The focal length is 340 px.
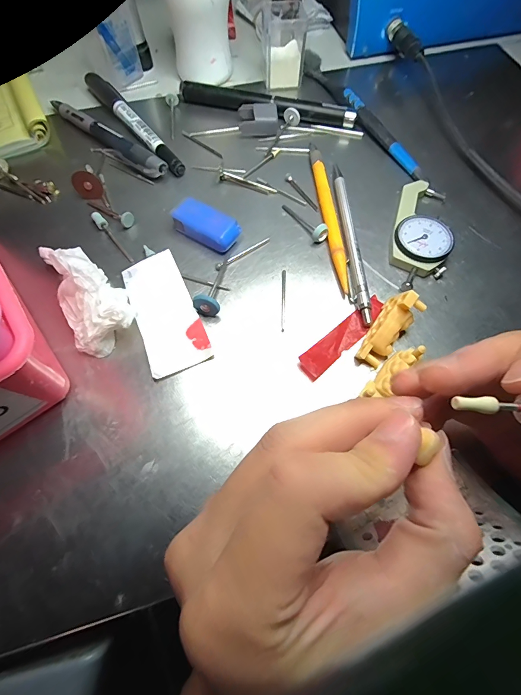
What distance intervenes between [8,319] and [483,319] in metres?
0.26

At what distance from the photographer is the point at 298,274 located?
0.23 metres

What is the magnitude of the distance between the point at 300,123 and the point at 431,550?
0.31 metres

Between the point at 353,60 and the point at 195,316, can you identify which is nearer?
the point at 195,316

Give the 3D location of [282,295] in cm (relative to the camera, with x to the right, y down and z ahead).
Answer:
(1.4, -3.3, 22.1)

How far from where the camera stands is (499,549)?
134 millimetres

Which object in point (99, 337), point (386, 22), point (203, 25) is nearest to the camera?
point (99, 337)

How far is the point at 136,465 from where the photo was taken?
179 millimetres

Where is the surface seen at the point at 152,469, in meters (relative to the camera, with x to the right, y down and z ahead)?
(-0.056, 0.063, 0.179)

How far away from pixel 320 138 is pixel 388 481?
0.936 feet

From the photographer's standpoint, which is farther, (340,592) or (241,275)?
(241,275)

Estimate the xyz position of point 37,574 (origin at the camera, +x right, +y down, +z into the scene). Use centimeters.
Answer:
(-10.3, 10.5, 15.9)

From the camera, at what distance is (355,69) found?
1.114ft

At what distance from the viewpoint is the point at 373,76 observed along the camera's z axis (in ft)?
1.14

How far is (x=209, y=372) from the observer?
200mm

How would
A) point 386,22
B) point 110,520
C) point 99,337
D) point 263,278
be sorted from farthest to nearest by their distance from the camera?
1. point 386,22
2. point 263,278
3. point 99,337
4. point 110,520

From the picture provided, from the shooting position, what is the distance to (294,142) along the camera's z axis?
283 mm

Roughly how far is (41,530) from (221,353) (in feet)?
0.41

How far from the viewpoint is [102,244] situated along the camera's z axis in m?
0.23

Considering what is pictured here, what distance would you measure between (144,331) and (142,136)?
16.9 cm

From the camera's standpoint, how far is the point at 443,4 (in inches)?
12.47

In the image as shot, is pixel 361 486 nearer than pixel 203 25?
Yes

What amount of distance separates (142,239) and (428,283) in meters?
0.20
